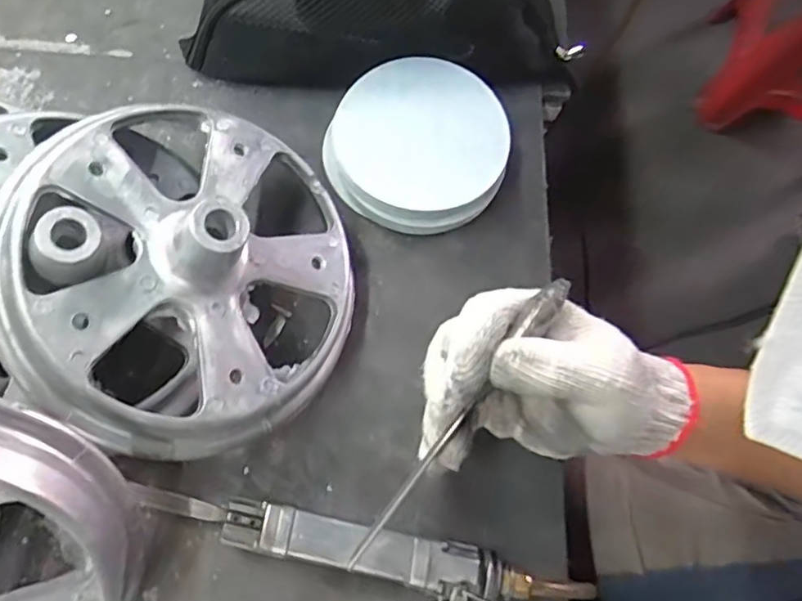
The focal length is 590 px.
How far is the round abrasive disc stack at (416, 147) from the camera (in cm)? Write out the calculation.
Edge pixels: (321, 149), (511, 149)
Actual size ≈ 13.4 cm
Apparent size = 511 - 321 = 190 px
Distance = focal length × actual size / apparent size = 590 × 13.4 / 190 = 41.6 cm
